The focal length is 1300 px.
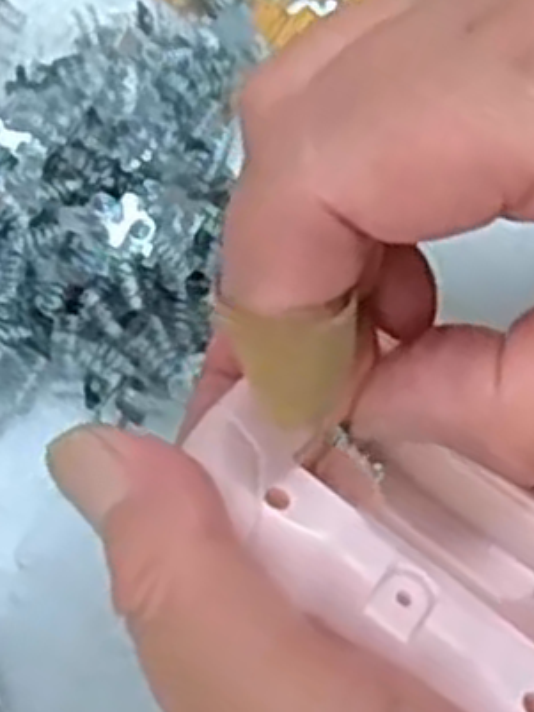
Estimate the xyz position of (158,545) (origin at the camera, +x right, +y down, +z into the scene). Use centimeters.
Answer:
(-1.6, 2.7, 19.2)

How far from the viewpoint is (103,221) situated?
28.8 cm

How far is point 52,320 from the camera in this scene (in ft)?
0.96

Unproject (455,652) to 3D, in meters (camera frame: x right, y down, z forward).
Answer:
(0.028, 0.044, 0.200)

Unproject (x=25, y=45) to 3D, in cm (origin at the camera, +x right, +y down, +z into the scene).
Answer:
(-6.4, -8.2, 33.8)

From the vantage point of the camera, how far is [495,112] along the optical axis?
0.16 m

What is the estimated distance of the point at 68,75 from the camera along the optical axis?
32.5 cm

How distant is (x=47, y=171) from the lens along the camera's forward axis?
11.73 inches

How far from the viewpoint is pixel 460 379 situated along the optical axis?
19.4 cm

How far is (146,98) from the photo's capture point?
30.6cm

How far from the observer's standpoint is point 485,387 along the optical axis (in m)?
0.19

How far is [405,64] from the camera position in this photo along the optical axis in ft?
0.57
